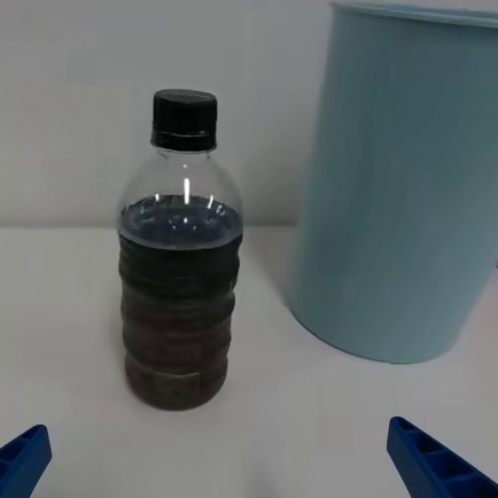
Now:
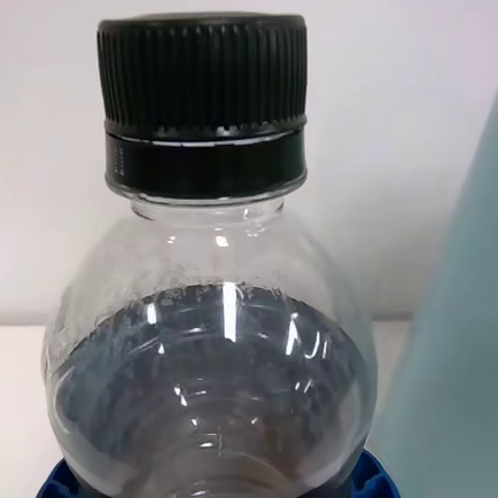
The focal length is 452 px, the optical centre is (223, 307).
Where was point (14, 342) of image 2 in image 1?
[23, 236]
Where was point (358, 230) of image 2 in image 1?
[282, 145]
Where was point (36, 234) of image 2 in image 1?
[39, 149]
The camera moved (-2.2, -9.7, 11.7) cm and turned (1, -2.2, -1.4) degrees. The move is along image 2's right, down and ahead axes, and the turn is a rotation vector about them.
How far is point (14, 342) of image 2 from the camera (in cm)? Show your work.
Match in image 1: (23, 236)
Lens distortion: small
With the camera's turn undone = (23, 236) rotated by (-1, 2.2, 1.4) degrees = (46, 241)
Disparity in y = 241 - 342 = -101 px
Pixels from centre = 241 - 307 = -66 px
Depth = (focal length × move down - pixels from centre × move ahead) / disparity = (452 × (-9.7) - (-66) × 11.7) / (-101) = (-4384.4 - (-772.2)) / (-101) = -3612.2 / (-101) = 35.8 cm
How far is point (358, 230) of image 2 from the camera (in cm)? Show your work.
Match in image 1: (282, 145)
Lens distortion: small
With the camera's turn undone = (282, 145) rotated by (-1, 2.2, 1.4) degrees = (303, 155)
Disparity in y = 155 - 230 = -75 px
Pixels from centre = 155 - 307 = -152 px
Depth = (focal length × move down - pixels from centre × move ahead) / disparity = (452 × (-9.7) - (-152) × 11.7) / (-75) = (-4384.4 - (-1778.4)) / (-75) = -2606 / (-75) = 34.7 cm
